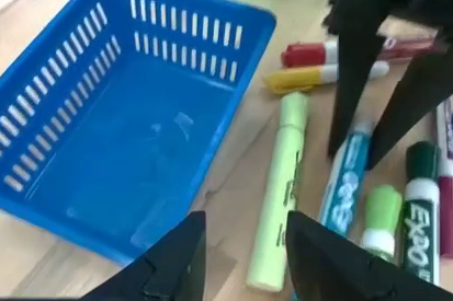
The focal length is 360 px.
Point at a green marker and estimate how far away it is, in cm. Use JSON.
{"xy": [383, 206], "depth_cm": 18.6}
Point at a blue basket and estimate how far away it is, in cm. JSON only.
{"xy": [80, 148], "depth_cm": 21.8}
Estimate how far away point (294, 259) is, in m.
0.10
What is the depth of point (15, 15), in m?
0.28
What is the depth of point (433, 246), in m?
0.18
